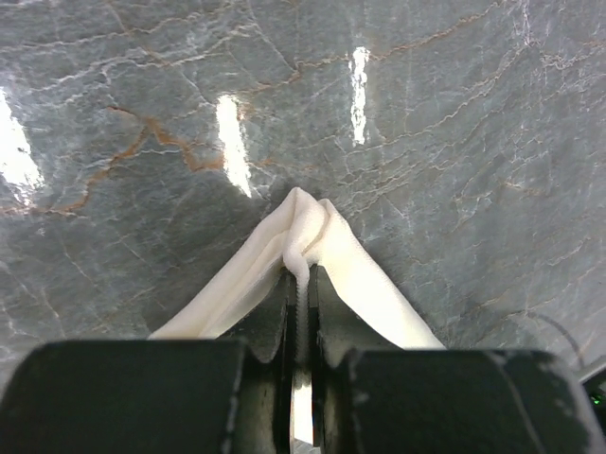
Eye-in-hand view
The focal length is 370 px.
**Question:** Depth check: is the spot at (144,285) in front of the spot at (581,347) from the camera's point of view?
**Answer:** yes

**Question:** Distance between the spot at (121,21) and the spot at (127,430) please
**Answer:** 110 millimeters

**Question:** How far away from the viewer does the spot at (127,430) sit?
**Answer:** 30 millimeters

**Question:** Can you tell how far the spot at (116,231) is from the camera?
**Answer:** 124 millimeters

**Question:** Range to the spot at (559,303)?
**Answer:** 304 millimeters

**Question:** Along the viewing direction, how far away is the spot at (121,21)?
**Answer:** 102 millimeters

